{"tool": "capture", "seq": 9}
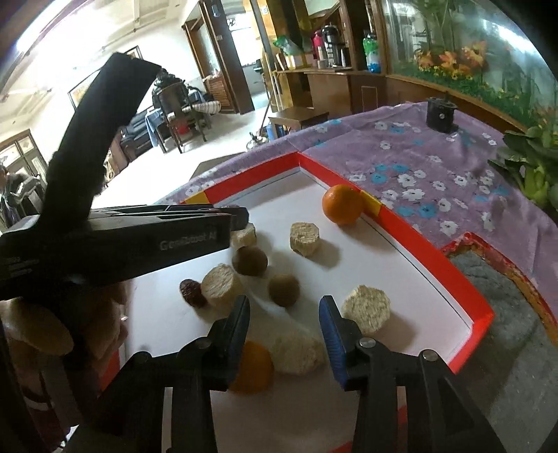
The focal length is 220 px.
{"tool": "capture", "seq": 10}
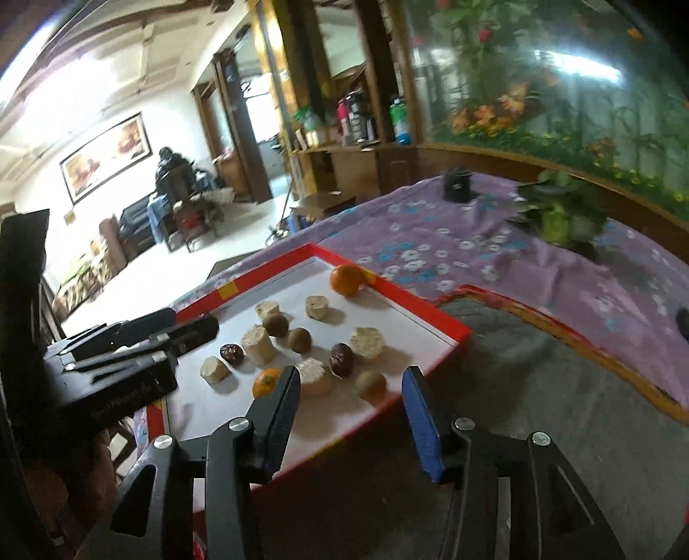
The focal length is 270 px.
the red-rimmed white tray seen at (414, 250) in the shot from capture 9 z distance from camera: 0.141 m
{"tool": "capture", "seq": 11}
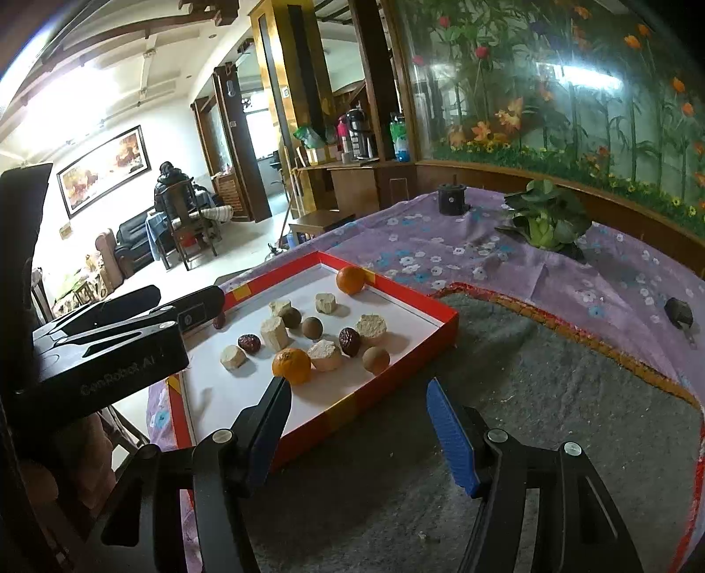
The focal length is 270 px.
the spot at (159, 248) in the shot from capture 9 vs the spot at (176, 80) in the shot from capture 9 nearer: the spot at (159, 248) in the shot from capture 9
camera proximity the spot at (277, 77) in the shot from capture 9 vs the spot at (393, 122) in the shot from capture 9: the spot at (393, 122) in the shot from capture 9
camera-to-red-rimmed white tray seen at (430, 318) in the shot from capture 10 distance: 0.227 m
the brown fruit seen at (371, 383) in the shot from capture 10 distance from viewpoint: 0.181 m
